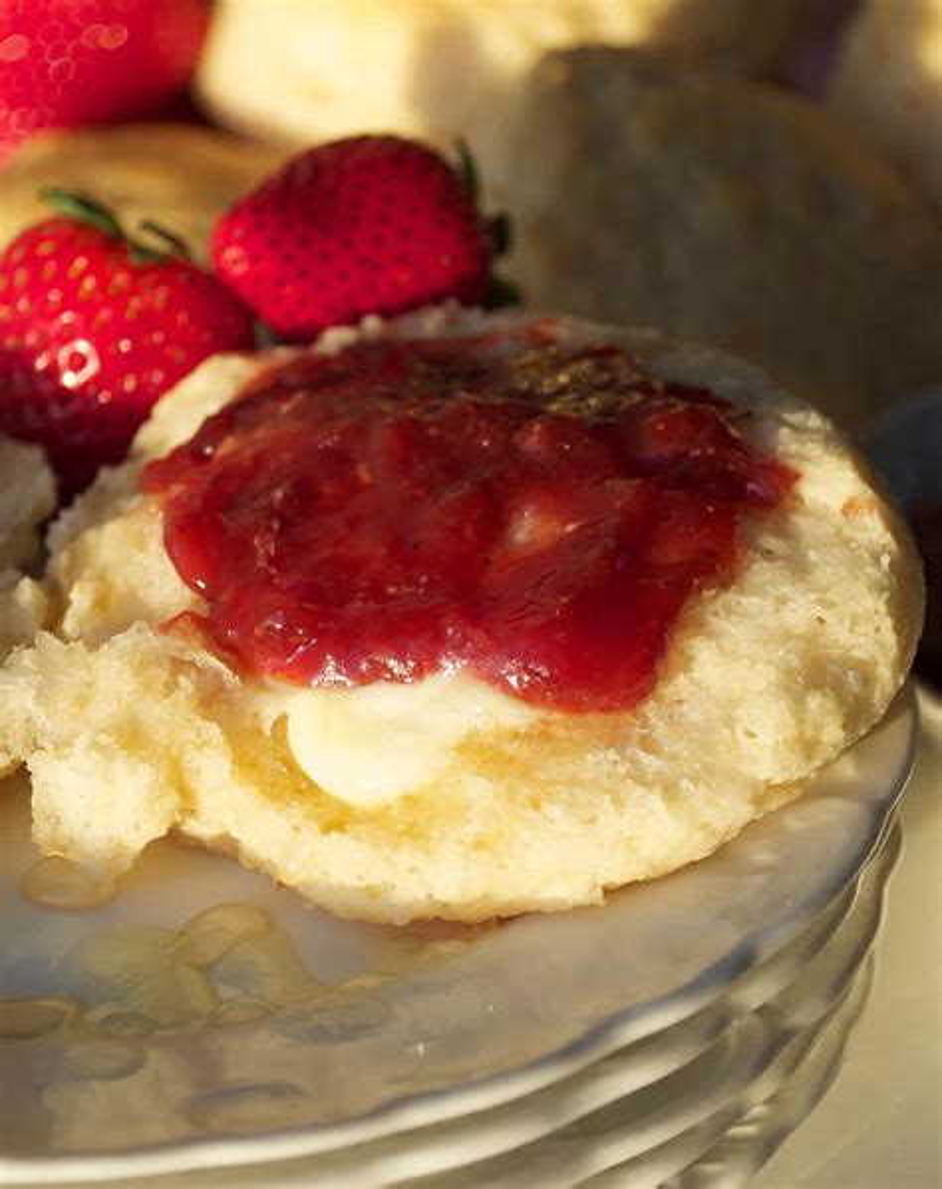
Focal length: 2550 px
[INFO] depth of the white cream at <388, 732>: 21.7 centimetres
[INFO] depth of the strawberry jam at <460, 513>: 22.4 centimetres
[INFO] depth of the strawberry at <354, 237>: 28.2 centimetres
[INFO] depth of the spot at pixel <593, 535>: 22.2 centimetres
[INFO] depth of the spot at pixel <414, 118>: 37.3 centimetres
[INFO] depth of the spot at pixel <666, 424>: 23.5 centimetres
